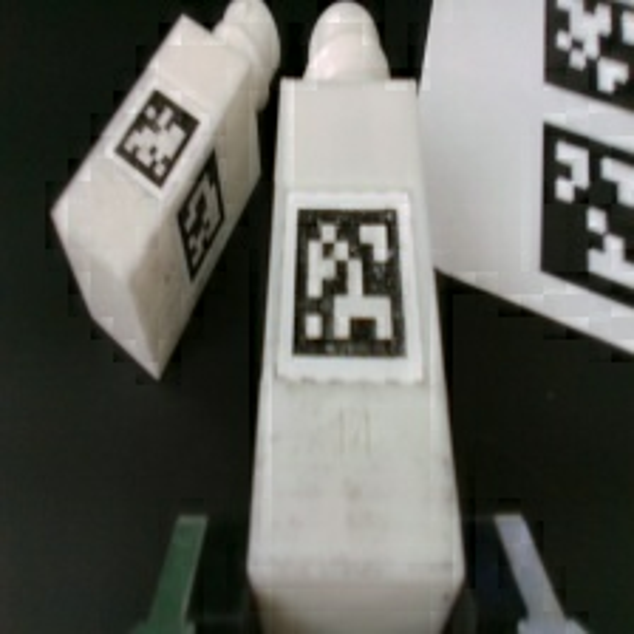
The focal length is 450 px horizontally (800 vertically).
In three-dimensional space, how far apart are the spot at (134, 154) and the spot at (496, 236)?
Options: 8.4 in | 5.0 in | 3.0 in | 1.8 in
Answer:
5.0 in
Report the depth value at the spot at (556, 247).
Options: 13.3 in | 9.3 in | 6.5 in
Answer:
6.5 in
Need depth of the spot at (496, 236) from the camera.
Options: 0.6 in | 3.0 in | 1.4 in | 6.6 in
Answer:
6.6 in
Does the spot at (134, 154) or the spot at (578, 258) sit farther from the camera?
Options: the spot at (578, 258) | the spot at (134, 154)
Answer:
the spot at (578, 258)
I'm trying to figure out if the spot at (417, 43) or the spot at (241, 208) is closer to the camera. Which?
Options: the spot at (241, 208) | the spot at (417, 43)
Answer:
the spot at (241, 208)
